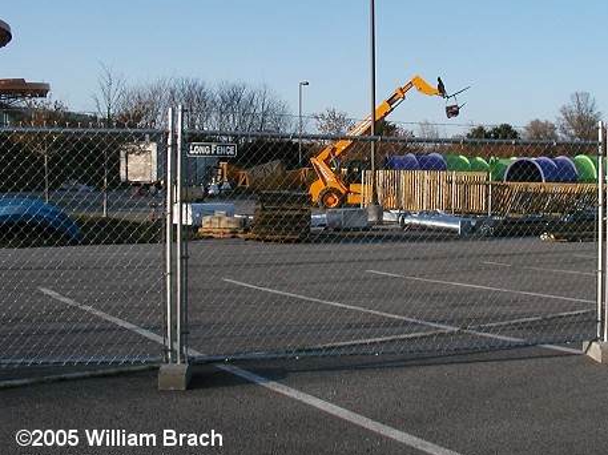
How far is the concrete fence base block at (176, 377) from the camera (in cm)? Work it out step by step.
Endpoints: (157, 376), (190, 376)
Actual size ≈ 25.6 cm
Size in pixels = 190 - 157 = 33 px
Focal length ≈ 860 px
Depth = focal length × actual size / size in pixels = 860 × 25.6 / 33 = 667.2 cm
